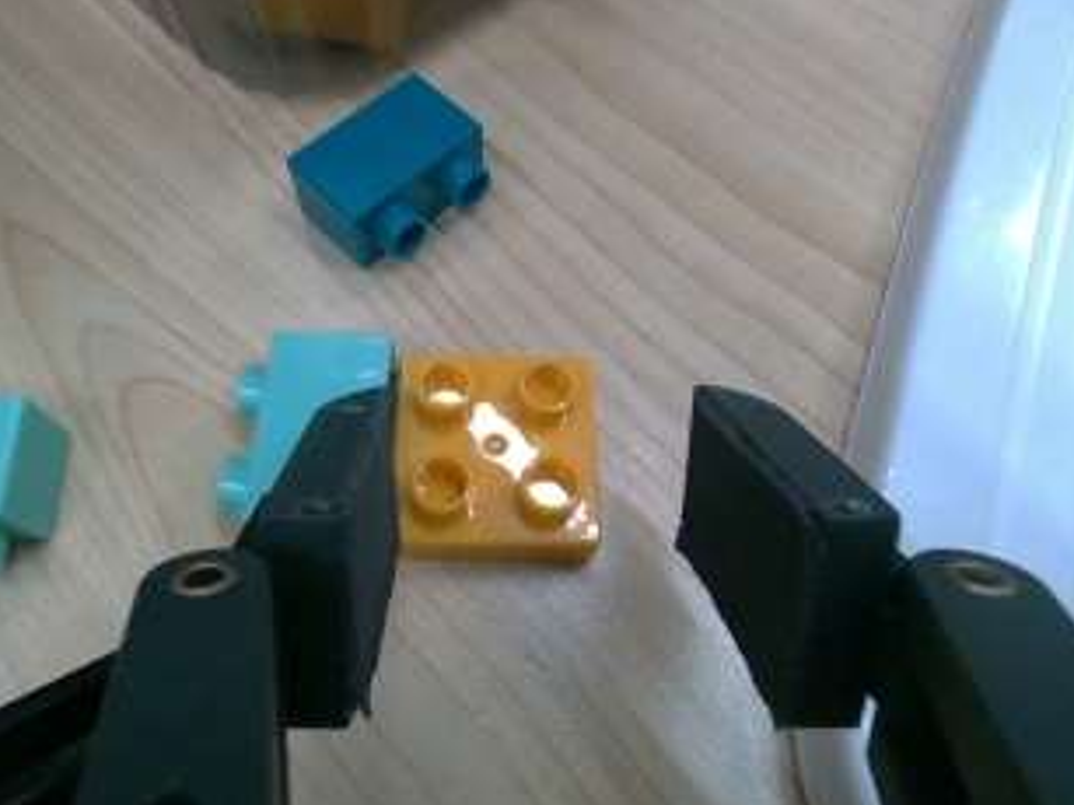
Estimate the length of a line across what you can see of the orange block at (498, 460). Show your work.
Real size ~ 2.8 cm
Opposite edges: (498, 358), (498, 558)
Size in the image = 558 - 358 = 200 px
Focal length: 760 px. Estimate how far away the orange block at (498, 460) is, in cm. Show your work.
Distance from the camera = focal length * real size / size in the image = 760 * 2.8 / 200 = 10.6 cm
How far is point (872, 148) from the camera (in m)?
0.16
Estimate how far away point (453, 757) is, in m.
0.11
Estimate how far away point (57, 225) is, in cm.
14.9
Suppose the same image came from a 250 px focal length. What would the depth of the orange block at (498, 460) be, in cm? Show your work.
Distance from the camera = focal length * real size / size in the image = 250 * 2.8 / 200 = 3.5 cm
